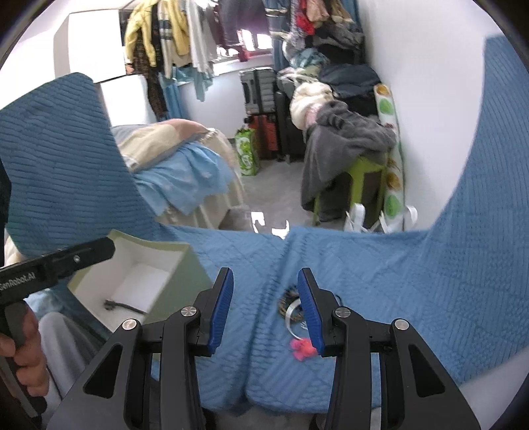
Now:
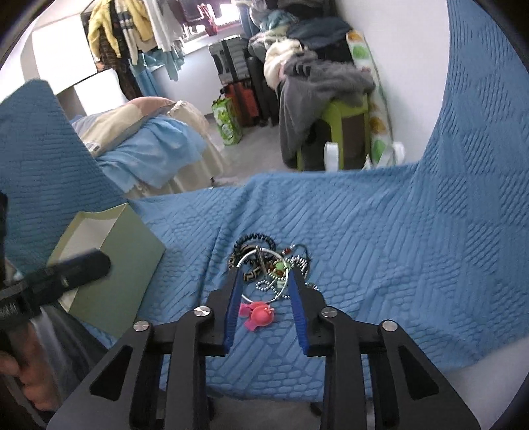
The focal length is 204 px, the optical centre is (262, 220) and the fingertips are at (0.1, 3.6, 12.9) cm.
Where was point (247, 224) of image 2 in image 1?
[292, 274]
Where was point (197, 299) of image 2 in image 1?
[252, 334]
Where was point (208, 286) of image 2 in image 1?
[261, 324]
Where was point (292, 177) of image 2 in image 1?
[326, 234]
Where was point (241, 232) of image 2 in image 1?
[288, 280]
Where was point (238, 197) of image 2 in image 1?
[283, 248]
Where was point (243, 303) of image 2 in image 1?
[293, 339]
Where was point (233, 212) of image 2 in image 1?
[280, 261]
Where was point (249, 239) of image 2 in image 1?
[296, 288]
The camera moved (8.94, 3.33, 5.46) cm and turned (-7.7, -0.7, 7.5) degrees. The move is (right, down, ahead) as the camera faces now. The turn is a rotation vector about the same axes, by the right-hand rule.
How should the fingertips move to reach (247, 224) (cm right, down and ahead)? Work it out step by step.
In image 1: (292, 274)
Lens distortion: small
Corrected for the turn = (292, 274) rotated by (7.7, 0.7, -7.5) degrees = (299, 241)
Disparity in x = 299 - 247 = 52 px
Pixels from centre = 299 - 262 = 37 px
Depth = (focal length × move right - pixels from centre × move ahead) / disparity = (204 × 8.94 - 37 × 5.46) / 52 = (1823.76 - 202.02) / 52 = 1621.74 / 52 = 31.2 cm
Right of the camera = (x - centre x) × depth / focal length = (247 - 262) × 31.2 / 204 = -2.3 cm
Down from the camera = (y - centre y) × depth / focal length = (224 - 220) × 31.2 / 204 = 0.6 cm
Offset = (right, down, depth) - fingertips = (-2.3, 0.6, 31.2) - (0.1, 3.6, 12.9) = (-2.4, -3.0, 18.3) cm
Between the fingers? no
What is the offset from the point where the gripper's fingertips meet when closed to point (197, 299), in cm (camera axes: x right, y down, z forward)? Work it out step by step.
In image 1: (252, 334)
Lens distortion: too large to triangulate
Depth by eye ≈ 23.4 cm
Right of the camera ≈ -8.2 cm
Down from the camera ≈ 10.0 cm
Offset = (right, down, depth) - fingertips = (-8.2, 10.0, 23.4) - (0.1, 3.6, 12.9) = (-8.3, 6.4, 10.5) cm
Between the fingers? no
